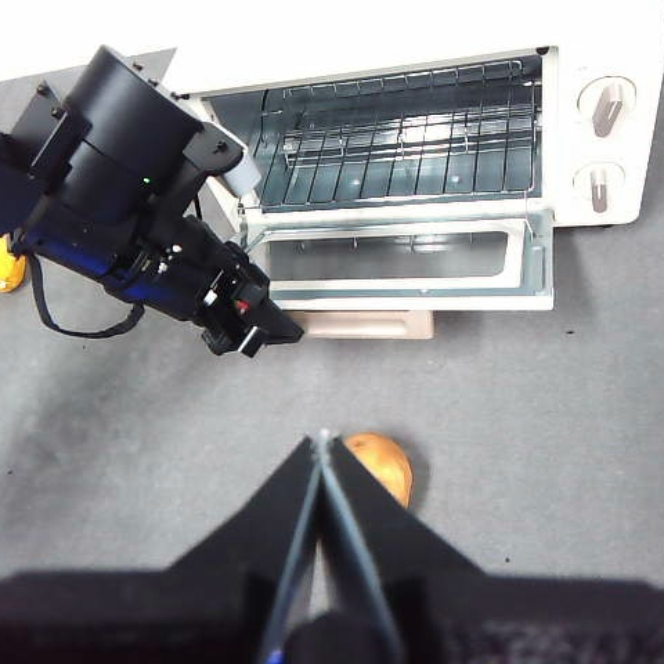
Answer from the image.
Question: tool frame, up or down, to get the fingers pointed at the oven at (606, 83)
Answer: For pointing at the oven at (606, 83), the required vertical shift in the gripper's frame is up.

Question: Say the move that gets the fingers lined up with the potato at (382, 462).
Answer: The offset is 4.0 cm right and 17.0 cm down.

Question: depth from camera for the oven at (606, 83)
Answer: About 41.1 cm from the camera.

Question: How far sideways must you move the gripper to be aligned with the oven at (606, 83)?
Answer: Approximately 18.4 cm right.

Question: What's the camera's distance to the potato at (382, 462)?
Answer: 43.3 cm, roughly.

